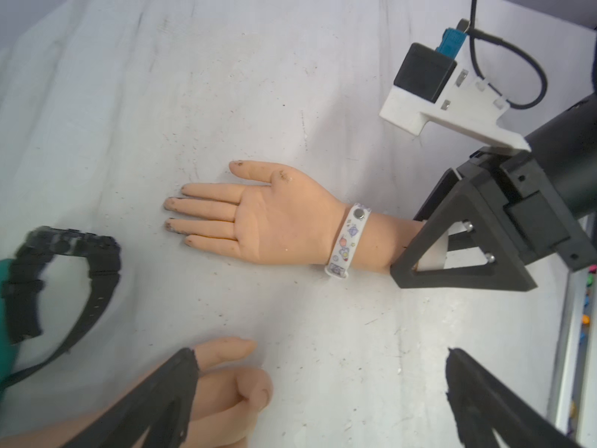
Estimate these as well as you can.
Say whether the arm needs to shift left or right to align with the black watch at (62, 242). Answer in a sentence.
For alignment with the black watch at (62, 242), the direction of travel is left.
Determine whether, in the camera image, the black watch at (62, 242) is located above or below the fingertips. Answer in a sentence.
In the camera image, the black watch at (62, 242) is above the fingertips.
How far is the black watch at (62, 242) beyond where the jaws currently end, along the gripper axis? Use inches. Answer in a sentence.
The forward distance from the fingertips along the gripper's pointing direction to the black watch at (62, 242) is 4.1 inches.
